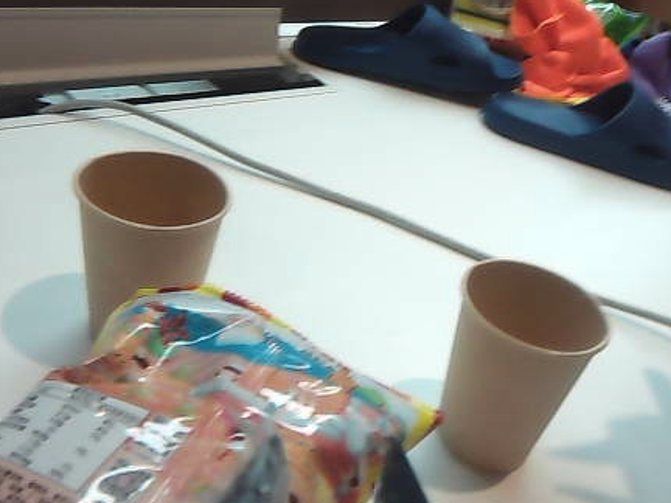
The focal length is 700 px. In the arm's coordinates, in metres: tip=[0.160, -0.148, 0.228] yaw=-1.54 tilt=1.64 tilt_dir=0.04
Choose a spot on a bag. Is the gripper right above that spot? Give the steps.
Bag: at (152, 426)
Spot straight below the gripper: below the picture
Offset right in the picture ≈ -0.049 m
Offset up in the picture ≈ 0.093 m
Picture right, in the arm's axes = (cos(yaw), sin(yaw)) = (cos(-1.54), sin(-1.54)) = (0.031, -1.000)
Picture up, in the arm's axes = (-sin(yaw), cos(yaw)) = (1.000, 0.031)
Move = offset right · picture right + offset up · picture up = -0.049 · (0.031, -1.000) + 0.093 · (1.000, 0.031) = (0.091, 0.052) m
Target = tip + move = (0.160, -0.148) + (0.091, 0.052) = (0.251, -0.096) m
Distance to move = √(0.091² + 0.052²) = 0.105 m
Lined up (within 0.02 m)? 0.105 ≥ 0.02, so no
